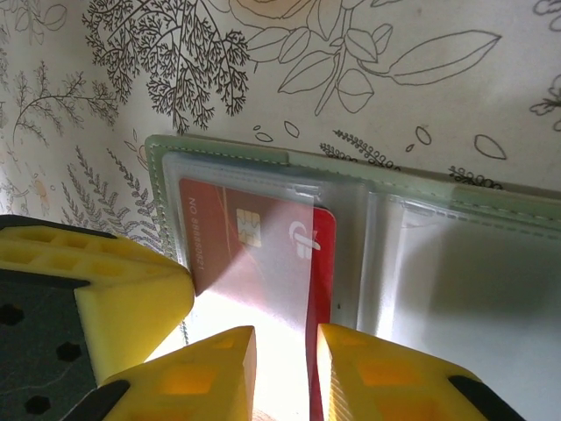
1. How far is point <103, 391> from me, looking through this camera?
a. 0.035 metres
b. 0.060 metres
b
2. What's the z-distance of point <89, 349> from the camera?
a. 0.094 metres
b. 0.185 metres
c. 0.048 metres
a
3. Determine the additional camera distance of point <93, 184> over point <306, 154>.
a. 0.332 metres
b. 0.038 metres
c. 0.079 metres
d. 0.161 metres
c
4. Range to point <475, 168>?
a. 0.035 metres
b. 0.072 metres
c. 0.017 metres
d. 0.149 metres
b
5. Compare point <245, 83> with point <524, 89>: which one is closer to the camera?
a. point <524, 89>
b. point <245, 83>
a
